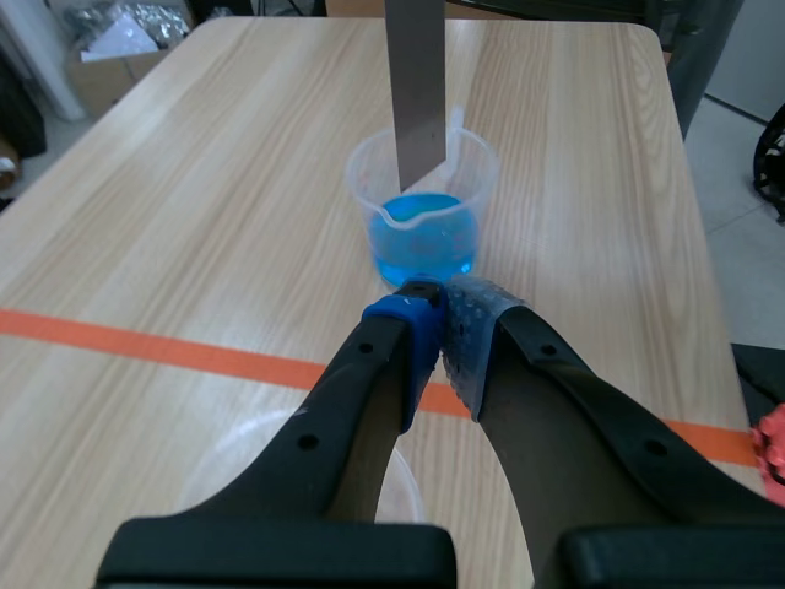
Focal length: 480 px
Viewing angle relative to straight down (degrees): 40
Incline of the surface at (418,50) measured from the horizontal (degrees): 89
